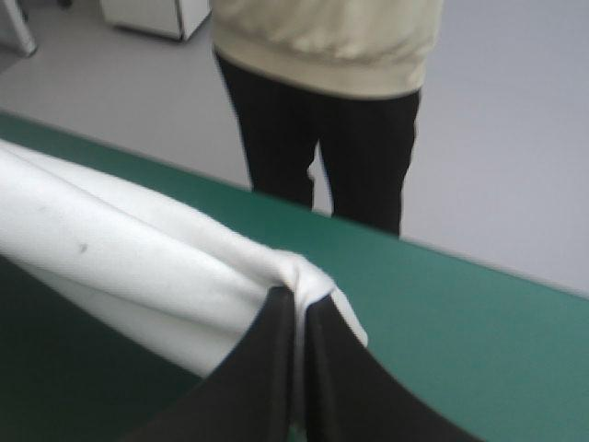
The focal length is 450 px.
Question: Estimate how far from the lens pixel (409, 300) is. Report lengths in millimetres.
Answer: approximately 459 millimetres

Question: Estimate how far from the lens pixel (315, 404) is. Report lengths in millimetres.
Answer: approximately 81 millimetres

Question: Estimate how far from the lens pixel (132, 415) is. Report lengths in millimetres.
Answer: approximately 372 millimetres

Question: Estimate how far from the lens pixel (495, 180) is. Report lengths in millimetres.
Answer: approximately 1521 millimetres

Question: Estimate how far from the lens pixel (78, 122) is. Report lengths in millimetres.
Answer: approximately 1714 millimetres

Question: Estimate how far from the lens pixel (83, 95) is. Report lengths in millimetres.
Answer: approximately 1825 millimetres

